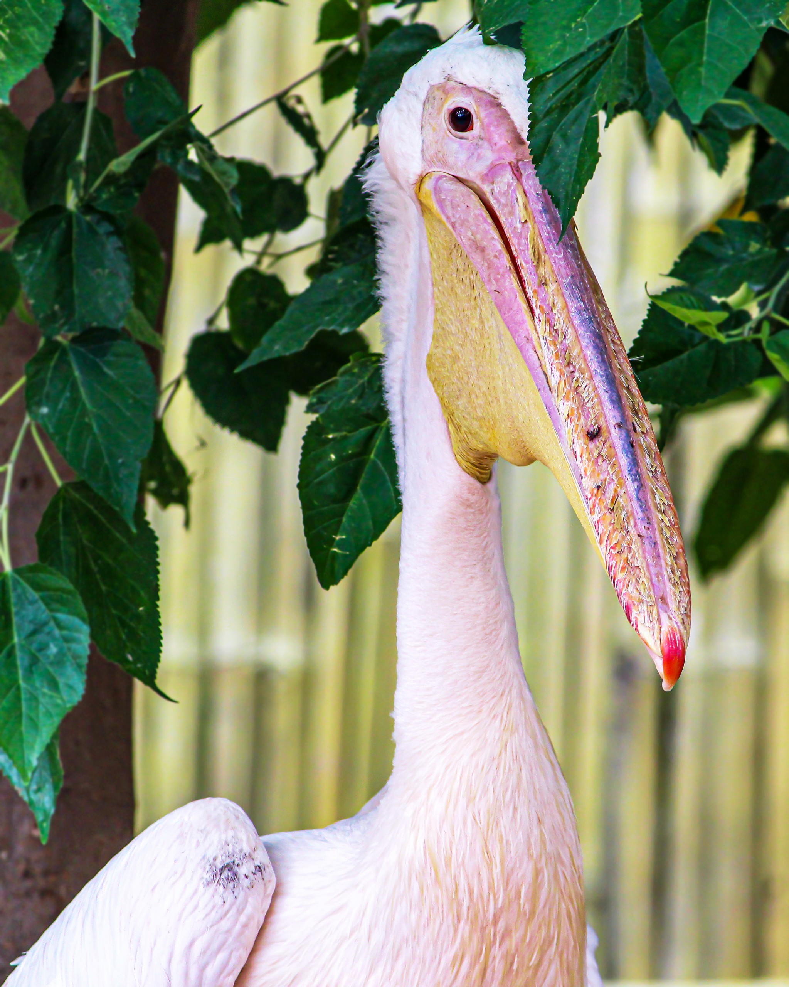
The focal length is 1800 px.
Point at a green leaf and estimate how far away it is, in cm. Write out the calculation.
Pixel: (348, 469)
Edge pixels: (332, 585), (358, 358)
Span in pixels = √((358 − 332)² + (585 − 358)²) = 228 px
Real span ≈ 14.0 cm
Depth = focal length × real span / span in pixels = 1800 × 14.0 / 228 = 110.5 cm
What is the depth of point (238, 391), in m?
1.233
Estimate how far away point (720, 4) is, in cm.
85.5
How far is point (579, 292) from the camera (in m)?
0.942
